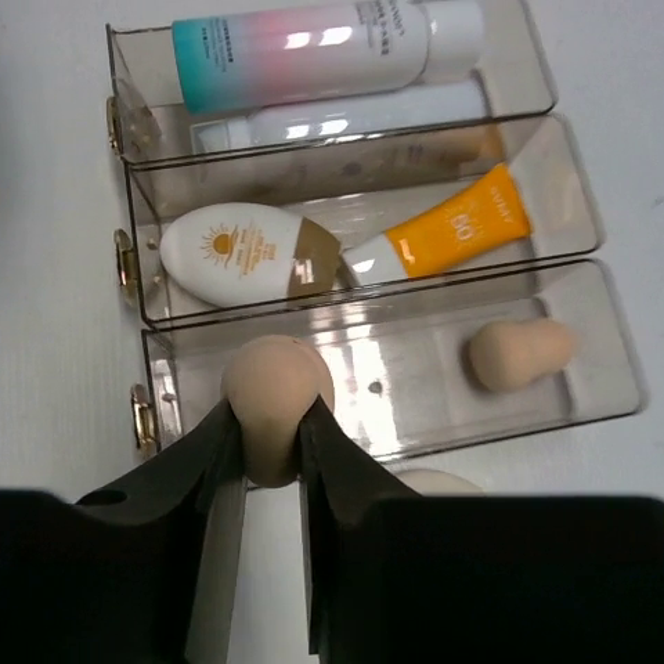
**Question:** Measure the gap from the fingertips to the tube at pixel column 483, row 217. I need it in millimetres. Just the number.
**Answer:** 211

